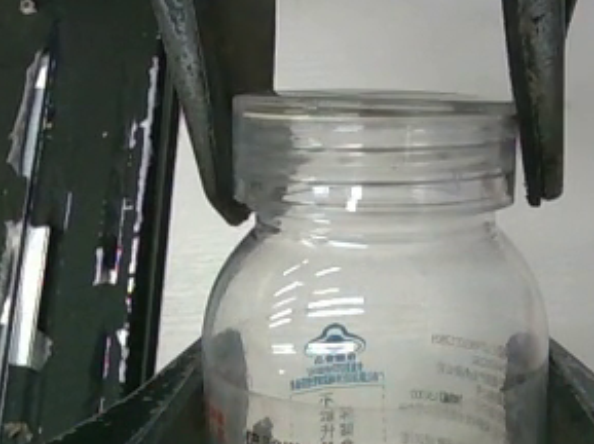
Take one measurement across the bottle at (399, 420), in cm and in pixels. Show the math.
Physical size ≈ 4.6 cm
Edges: (210, 420), (543, 420)
Size in pixels = 543 - 210 = 333 px
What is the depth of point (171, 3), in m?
0.106
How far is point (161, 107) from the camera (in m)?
0.406
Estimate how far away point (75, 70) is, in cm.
41.8
